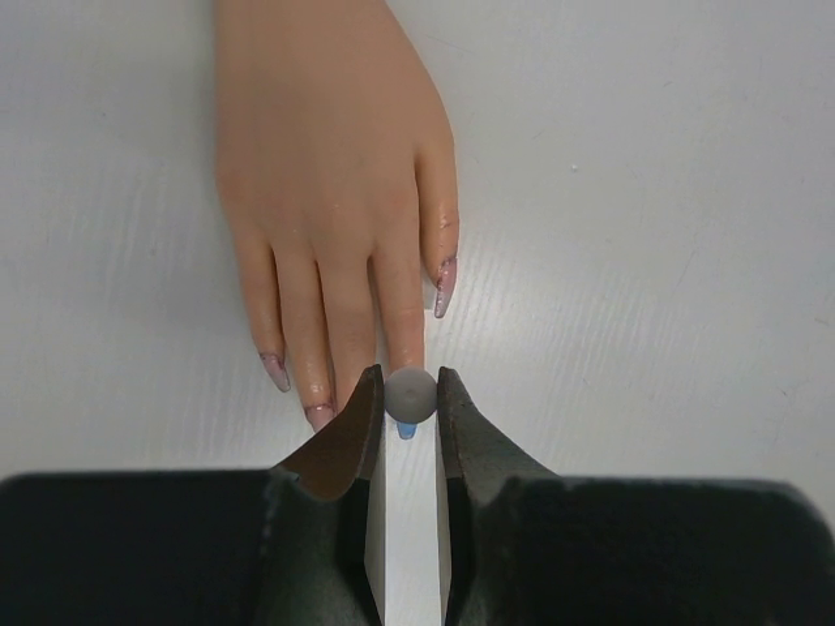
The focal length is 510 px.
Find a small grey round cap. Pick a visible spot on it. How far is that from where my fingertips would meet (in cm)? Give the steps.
Where the fingertips would meet: at (414, 380), depth: about 14.9 cm
Small grey round cap: at (410, 387), depth: about 13.6 cm
Forward = object depth - fingertip depth = 13.6 - 14.9 = -1.3 cm
Right of the fingertips: about -0.1 cm
Down from the fingertips: about 0.1 cm
Distance = sqrt(forward^2 + right^2 + down^2) = sqrt((-1.3)^2 + (-0.1)^2 + 0.1^2) = 1.3 cm
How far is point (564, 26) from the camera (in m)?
0.210
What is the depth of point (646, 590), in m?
0.030
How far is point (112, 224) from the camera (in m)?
0.184
